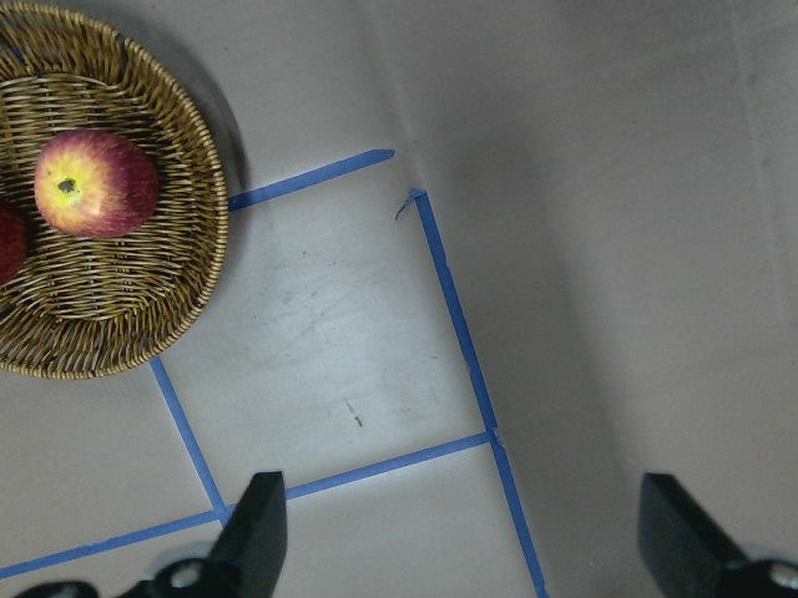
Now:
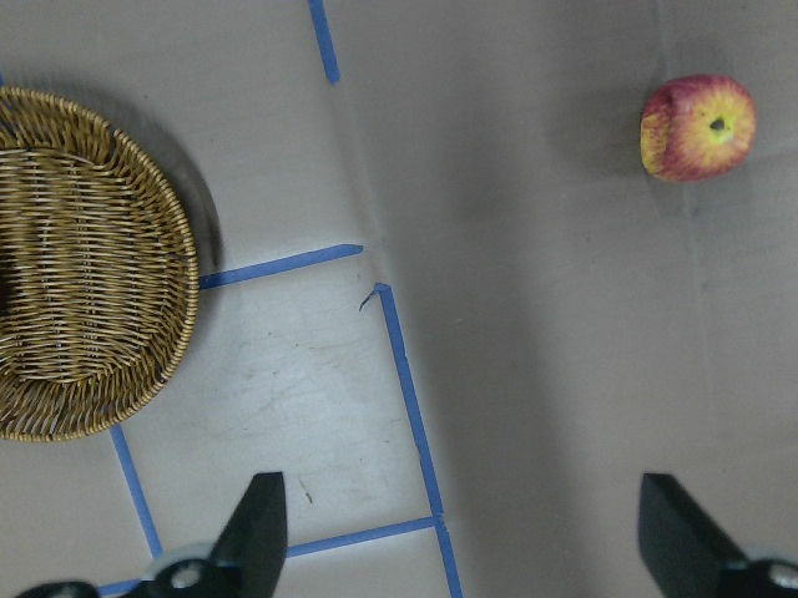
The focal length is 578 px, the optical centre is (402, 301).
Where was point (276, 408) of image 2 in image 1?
[317, 330]
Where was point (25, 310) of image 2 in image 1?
[54, 248]
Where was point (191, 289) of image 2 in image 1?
[219, 205]
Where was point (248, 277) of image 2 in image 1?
[277, 194]
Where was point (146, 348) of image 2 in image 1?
[180, 277]
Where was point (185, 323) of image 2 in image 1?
[217, 242]
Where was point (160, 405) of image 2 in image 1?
[199, 337]
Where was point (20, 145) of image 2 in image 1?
[30, 71]
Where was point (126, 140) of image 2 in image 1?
[138, 48]
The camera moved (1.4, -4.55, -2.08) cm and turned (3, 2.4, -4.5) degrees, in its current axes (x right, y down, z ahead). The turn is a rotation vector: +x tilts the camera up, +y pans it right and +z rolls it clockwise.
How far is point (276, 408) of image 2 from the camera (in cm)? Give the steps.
Match in image 1: (317, 330)
Lens distortion: small
Without the rotation = (317, 330) rotated by (-3, -2.4, 4.5) degrees = (289, 353)
Shift in y = 353 - 408 = -55 px
Pixels from centre = 353 - 301 = 52 px
Depth = (focal length * move down - pixels from centre * move ahead) / shift = (578 * (-4.55) - 52 * (-2.08)) / (-55) = (-2629.9 - (-108.16)) / (-55) = -2521.74 / (-55) = 45.8 cm
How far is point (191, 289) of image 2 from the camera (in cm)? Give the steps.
Match in image 1: (219, 205)
Lens distortion: small
Without the rotation = (219, 205) rotated by (-3, -2.4, 4.5) degrees = (201, 220)
Shift in y = 220 - 289 = -69 px
Pixels from centre = 220 - 301 = -81 px
Depth = (focal length * move down - pixels from centre * move ahead) / shift = (578 * (-4.55) - (-81) * (-2.08)) / (-69) = (-2629.9 - 168.48) / (-69) = -2798.38 / (-69) = 40.6 cm
